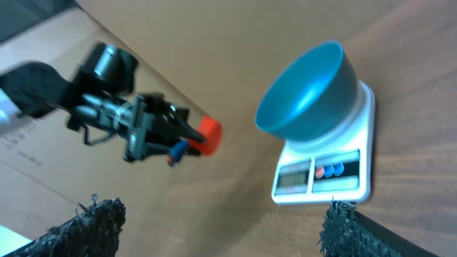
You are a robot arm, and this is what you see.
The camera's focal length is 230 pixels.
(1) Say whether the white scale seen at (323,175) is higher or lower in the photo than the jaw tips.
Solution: higher
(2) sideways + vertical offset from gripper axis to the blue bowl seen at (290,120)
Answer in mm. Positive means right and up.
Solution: (81, -43)
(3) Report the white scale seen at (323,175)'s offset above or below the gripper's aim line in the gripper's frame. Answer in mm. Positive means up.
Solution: -117
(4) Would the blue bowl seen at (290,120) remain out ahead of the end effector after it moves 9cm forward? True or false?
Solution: true
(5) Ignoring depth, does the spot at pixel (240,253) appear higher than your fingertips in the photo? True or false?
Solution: false
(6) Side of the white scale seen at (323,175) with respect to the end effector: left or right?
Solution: right
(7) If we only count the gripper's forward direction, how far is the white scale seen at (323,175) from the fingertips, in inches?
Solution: 7.3
